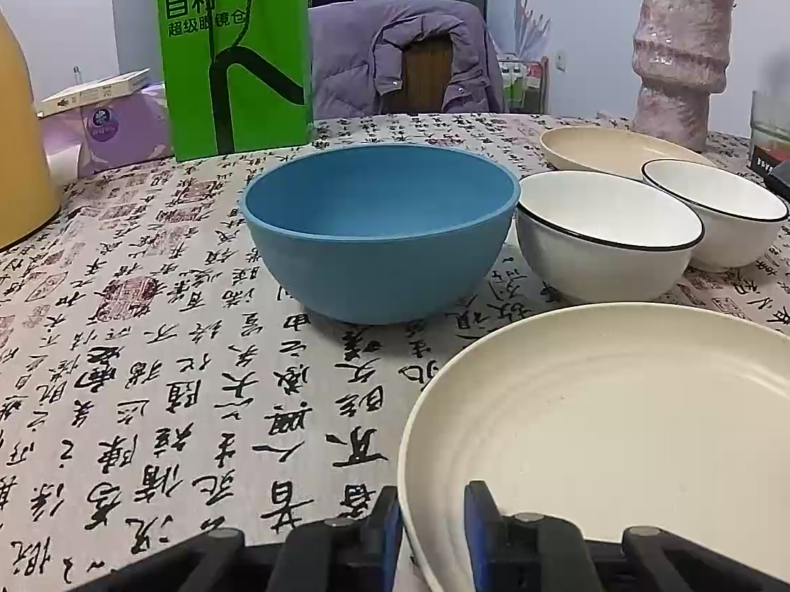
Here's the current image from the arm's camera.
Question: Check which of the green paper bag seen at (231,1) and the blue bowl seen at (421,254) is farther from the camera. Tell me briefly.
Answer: I'd go with the green paper bag.

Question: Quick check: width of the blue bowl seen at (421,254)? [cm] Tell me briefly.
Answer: About 12.3 cm.

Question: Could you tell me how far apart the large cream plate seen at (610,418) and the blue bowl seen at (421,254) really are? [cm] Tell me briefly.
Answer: About 10.7 cm, straight-line.

